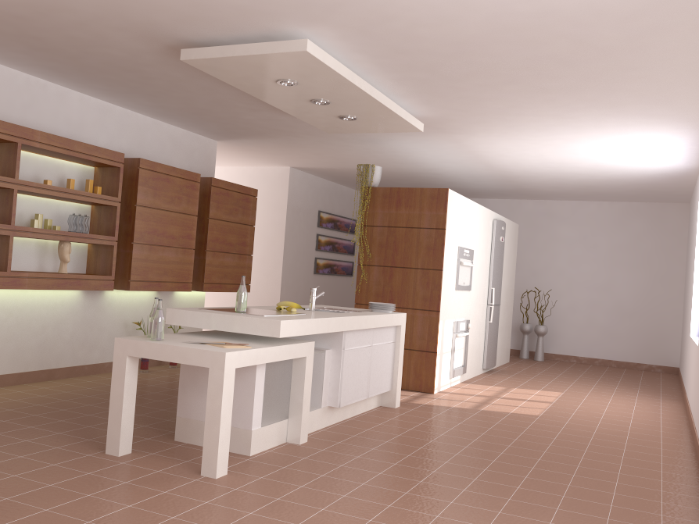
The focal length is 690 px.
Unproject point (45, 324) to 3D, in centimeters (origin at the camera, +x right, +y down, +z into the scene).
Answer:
(-256, 53, 583)

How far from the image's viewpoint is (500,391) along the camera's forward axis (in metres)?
7.17

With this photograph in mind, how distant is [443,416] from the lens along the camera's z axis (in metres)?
5.62

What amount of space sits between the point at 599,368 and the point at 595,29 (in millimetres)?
7264

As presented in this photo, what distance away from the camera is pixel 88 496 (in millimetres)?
3142

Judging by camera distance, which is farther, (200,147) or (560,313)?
(560,313)

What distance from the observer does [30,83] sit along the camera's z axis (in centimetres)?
555

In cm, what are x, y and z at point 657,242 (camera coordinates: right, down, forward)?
(456, -29, 1027)

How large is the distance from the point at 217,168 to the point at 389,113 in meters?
5.06

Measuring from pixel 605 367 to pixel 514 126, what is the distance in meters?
5.53

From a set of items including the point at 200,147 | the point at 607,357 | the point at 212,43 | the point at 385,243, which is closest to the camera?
the point at 212,43

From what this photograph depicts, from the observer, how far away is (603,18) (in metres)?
3.55

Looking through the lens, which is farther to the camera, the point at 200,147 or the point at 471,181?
the point at 471,181

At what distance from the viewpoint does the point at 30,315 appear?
224 inches

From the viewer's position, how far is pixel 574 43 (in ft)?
12.9

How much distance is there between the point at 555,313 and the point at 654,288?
58.0 inches

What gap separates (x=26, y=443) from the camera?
3.93m

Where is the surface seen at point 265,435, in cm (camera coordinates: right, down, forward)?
(-50, 104, 415)

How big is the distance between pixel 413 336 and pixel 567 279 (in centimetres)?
485

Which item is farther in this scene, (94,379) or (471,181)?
(471,181)

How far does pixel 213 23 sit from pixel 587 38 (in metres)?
2.14

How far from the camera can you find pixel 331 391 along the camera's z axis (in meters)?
4.92

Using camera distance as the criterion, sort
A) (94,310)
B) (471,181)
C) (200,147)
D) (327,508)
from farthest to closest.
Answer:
1. (471,181)
2. (200,147)
3. (94,310)
4. (327,508)
